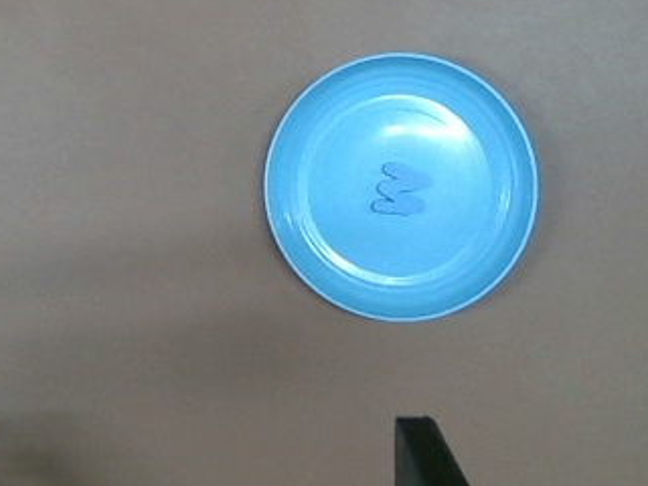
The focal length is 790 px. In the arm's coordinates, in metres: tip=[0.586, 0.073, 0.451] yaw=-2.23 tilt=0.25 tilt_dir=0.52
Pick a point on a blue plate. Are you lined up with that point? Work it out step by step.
Blue plate: pixel (403, 189)
Spot straight below the gripper: (356, 216)
Gap right in the image ≈ 0.035 m
Gap up in the image ≈ 0.020 m
Image right, in the arm's axes = (cos(yaw), sin(yaw)) = (cos(-2.23), sin(-2.23)) = (-0.612, -0.790)
Image up, in the arm's axes = (-sin(yaw), cos(yaw)) = (0.790, -0.612)
Move = gap right × image right + gap up × image up = 0.035 × (-0.612, -0.790) + 0.020 × (0.790, -0.612) = (-0.006, -0.040) m
New position = tip + move = (0.586, 0.073) + (-0.006, -0.040) = (0.580, 0.033) m
Distance to move = √((-0.006)² + (-0.040)²) = 0.040 m
Lined up (within 0.02 m)? 0.040 ≥ 0.02, so no
